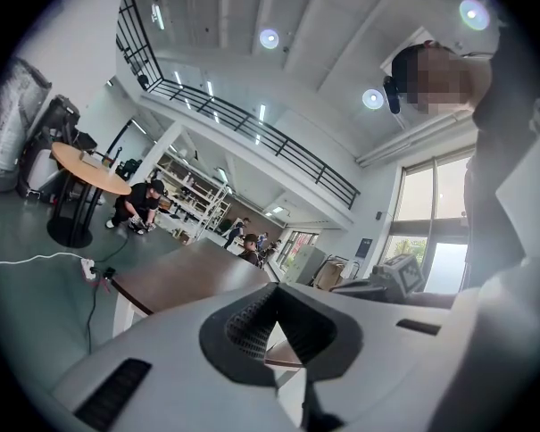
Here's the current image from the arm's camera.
How far away does the surface at column 389, row 178 sit from the point where this was shot in feet? Answer in a sentence.
Seen from the camera, the surface at column 389, row 178 lies at a depth of 9.0 feet.
How far away does the surface at column 353, row 275 sit from the point where this was shot in feet? Answer in a sentence.
Seen from the camera, the surface at column 353, row 275 lies at a depth of 7.6 feet.
How far away does the surface at column 275, row 158 sit from the point where this was shot in feet? Answer in a sentence.
Seen from the camera, the surface at column 275, row 158 lies at a depth of 9.8 feet.
How far away does the surface at column 354, row 108 sit from the point where this was shot in feet? Answer in a sentence.
Seen from the camera, the surface at column 354, row 108 lies at a depth of 9.9 feet.
How far away does the surface at column 290, row 151 sit from the point where this was shot in feet? Answer in a sentence.
Seen from the camera, the surface at column 290, row 151 lies at a depth of 11.3 feet.
